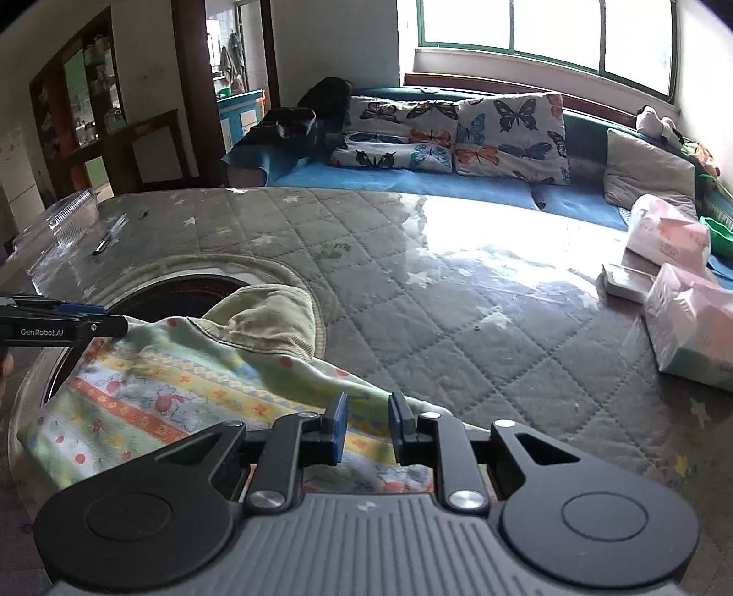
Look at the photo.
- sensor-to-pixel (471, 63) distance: 1814 millimeters
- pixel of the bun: can't see any bun
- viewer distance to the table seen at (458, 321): 250 millimeters
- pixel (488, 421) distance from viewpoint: 185 millimeters
